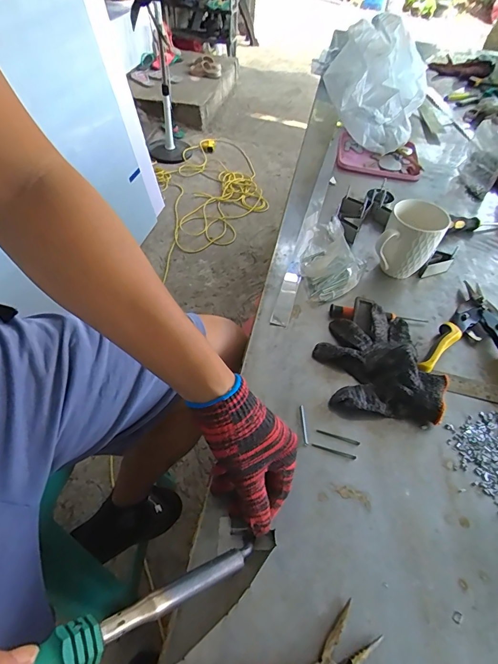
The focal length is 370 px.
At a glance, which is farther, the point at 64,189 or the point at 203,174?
the point at 203,174

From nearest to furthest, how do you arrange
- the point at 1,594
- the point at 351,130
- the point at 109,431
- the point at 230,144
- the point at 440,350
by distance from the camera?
the point at 1,594, the point at 109,431, the point at 440,350, the point at 351,130, the point at 230,144

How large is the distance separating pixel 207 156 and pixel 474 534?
2.397 meters

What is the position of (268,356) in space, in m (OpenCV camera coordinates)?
(0.027, 0.033, 0.505)

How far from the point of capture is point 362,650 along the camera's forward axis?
312mm

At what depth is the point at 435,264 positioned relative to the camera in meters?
0.617

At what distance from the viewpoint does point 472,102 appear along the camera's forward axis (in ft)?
3.834

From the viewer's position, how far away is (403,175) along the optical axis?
845mm

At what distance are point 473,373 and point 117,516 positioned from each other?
63.7 cm

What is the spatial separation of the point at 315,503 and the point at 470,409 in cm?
24.3

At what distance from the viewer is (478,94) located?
1.143 metres

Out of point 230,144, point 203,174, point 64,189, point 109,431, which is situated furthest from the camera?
point 230,144

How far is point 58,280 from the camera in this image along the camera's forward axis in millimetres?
311

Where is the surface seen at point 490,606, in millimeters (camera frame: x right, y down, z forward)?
(222, 252, 344)

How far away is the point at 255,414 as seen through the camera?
1.097ft

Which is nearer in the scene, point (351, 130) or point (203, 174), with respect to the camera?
point (351, 130)

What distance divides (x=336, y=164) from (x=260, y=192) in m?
1.374

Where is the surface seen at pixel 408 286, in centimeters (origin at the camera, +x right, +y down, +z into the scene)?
(26.3, -7.5, 62.0)

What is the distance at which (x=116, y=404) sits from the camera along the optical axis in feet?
1.482

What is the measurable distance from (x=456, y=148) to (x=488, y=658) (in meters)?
0.987

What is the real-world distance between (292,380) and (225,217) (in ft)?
5.476

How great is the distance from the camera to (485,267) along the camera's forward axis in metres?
0.657
